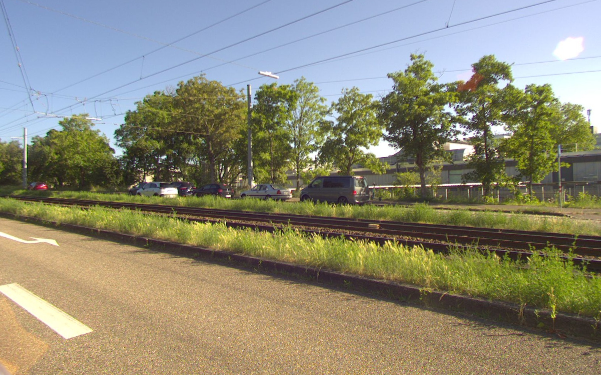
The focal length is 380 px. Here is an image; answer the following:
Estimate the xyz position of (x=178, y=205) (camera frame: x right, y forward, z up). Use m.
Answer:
(-7.11, 21.99, -1.01)

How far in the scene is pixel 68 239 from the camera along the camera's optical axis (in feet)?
32.5

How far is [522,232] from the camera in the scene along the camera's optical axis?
10637mm

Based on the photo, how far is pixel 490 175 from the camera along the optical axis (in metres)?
25.4

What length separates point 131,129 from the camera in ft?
155

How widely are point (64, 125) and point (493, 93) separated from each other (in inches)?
2522

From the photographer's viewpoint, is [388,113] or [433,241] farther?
[388,113]

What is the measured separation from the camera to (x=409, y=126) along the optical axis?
80.8ft

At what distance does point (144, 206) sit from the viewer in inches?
939

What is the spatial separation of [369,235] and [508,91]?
73.2 ft

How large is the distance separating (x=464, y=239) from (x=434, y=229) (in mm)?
2046

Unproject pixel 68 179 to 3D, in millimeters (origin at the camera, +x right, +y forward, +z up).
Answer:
(-43719, 70423, 1426)

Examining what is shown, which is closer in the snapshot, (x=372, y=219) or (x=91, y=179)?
(x=372, y=219)

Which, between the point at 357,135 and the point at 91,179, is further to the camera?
the point at 91,179

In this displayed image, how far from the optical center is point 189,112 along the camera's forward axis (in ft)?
123

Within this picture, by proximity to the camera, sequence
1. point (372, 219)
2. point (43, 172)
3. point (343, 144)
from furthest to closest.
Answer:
1. point (43, 172)
2. point (343, 144)
3. point (372, 219)

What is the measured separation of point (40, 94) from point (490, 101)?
29.7 metres

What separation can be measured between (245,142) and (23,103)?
70.4ft

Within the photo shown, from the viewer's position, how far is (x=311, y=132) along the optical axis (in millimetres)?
38616

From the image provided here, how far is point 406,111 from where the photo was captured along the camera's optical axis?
23.9 m

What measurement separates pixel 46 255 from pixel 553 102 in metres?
26.6

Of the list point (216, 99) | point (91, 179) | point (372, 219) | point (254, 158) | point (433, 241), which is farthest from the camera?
point (91, 179)

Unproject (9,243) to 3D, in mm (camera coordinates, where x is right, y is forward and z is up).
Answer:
(-7265, 9338, -1360)
